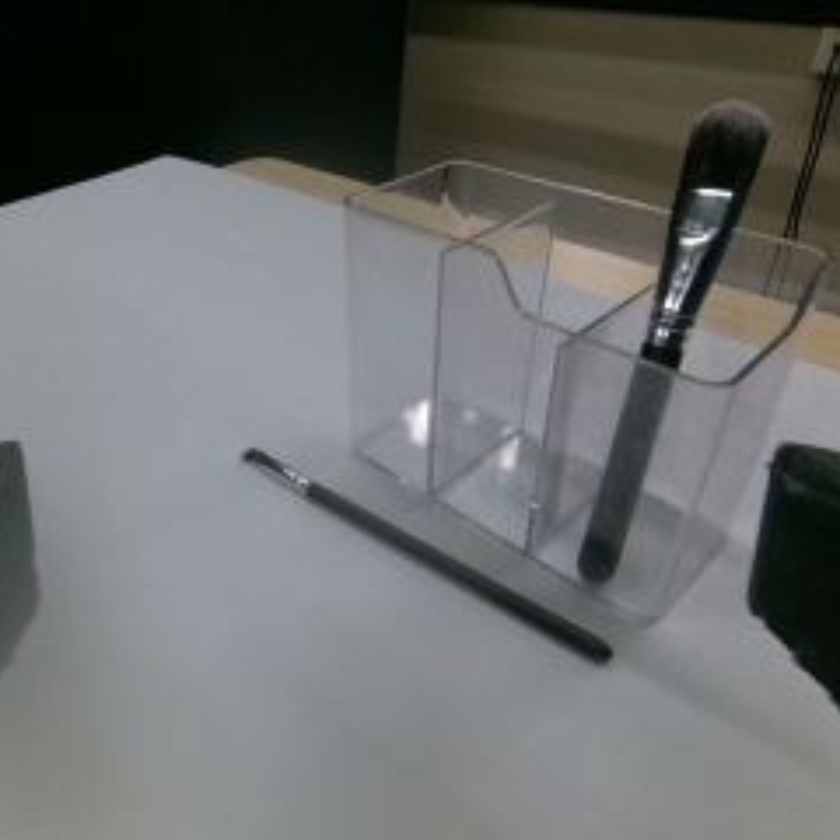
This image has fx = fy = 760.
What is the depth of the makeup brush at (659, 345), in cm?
21.5
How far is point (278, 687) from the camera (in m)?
0.213
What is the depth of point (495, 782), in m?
0.188
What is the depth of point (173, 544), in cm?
26.1
